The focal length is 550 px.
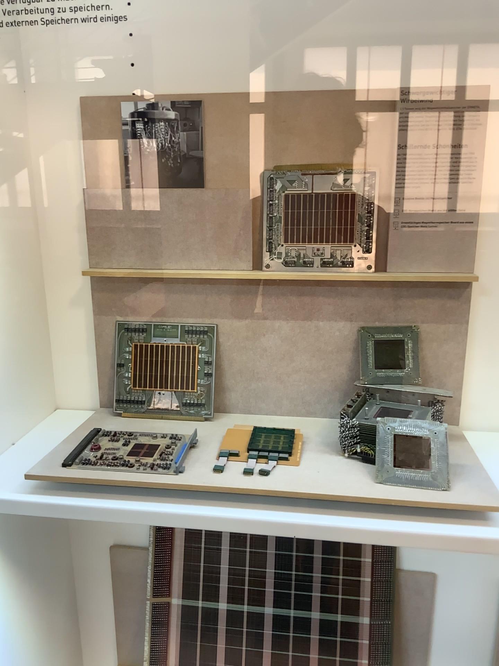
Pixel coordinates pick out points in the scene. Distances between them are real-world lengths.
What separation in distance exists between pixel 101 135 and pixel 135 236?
0.65 ft

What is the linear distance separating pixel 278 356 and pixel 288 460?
228 mm

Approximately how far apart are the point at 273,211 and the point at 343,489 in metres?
0.46

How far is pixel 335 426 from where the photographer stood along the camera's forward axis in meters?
1.01

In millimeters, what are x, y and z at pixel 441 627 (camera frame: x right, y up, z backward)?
(419, -652, -1201)

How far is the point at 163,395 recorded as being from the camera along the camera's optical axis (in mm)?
988

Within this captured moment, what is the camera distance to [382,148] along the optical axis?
0.92m

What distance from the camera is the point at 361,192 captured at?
93cm

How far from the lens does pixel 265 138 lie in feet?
3.35

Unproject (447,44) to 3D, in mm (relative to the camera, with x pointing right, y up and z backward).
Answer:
(304, 430, -847)

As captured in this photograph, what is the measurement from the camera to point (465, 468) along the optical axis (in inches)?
33.7

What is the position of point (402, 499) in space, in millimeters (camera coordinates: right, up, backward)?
(227, -255, -815)

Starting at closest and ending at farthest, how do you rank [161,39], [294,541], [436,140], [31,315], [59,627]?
[436,140]
[161,39]
[31,315]
[294,541]
[59,627]

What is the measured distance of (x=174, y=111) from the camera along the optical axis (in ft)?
3.29

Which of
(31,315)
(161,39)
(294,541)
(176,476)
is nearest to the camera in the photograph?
(176,476)

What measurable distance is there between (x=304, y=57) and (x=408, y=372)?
572mm

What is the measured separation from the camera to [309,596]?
1.17 meters

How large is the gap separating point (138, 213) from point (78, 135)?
0.23 metres

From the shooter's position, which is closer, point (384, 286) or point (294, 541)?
point (384, 286)

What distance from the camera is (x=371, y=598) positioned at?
1.15 m

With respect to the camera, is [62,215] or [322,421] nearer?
[322,421]

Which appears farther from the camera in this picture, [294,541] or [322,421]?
[294,541]

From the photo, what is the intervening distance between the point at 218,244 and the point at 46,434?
19.1 inches
